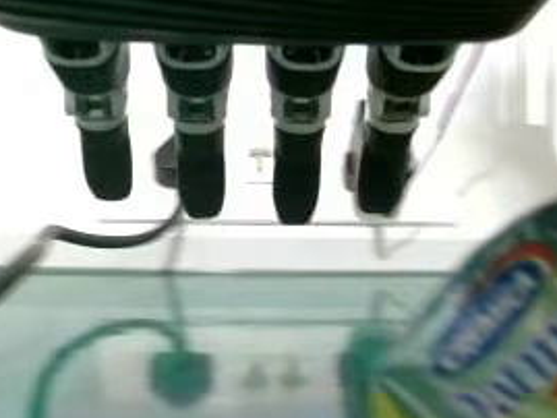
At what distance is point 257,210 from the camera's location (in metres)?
0.414

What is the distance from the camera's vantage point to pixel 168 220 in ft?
1.302

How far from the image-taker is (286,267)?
1.329 feet

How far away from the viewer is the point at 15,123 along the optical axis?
0.461 metres

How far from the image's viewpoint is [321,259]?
40.5 centimetres

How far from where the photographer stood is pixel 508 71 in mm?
495

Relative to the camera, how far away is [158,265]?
40.0cm

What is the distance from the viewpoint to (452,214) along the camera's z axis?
0.417m
